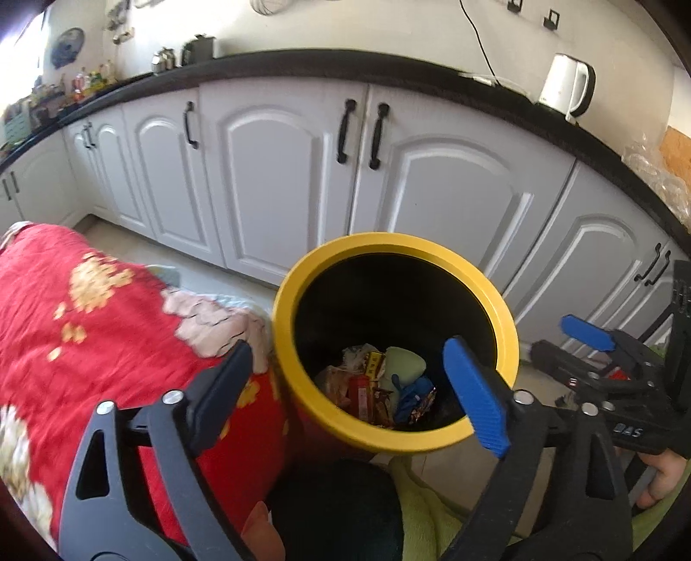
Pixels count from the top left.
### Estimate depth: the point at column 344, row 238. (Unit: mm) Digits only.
347

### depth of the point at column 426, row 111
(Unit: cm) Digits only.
37.2

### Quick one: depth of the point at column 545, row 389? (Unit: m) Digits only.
0.684

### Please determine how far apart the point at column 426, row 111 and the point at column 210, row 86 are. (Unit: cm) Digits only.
46.7

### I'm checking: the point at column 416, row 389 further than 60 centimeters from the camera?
No.

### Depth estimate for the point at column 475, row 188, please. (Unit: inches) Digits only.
17.1

